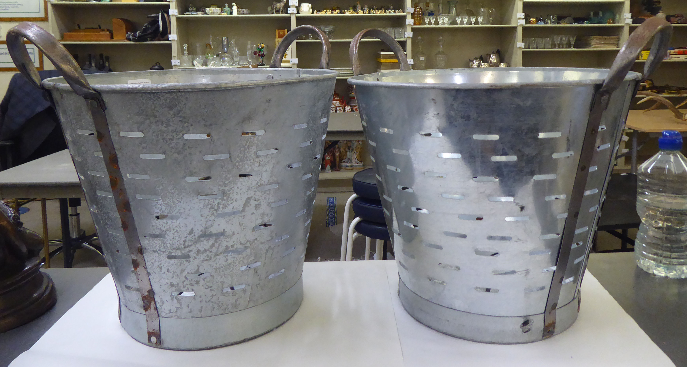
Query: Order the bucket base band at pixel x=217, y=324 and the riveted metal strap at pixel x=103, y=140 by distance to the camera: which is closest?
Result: riveted metal strap
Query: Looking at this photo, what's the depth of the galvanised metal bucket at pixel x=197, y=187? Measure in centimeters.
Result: 79.8
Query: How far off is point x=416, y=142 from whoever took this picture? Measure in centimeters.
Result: 81.9
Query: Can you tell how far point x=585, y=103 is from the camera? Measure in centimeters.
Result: 76.2
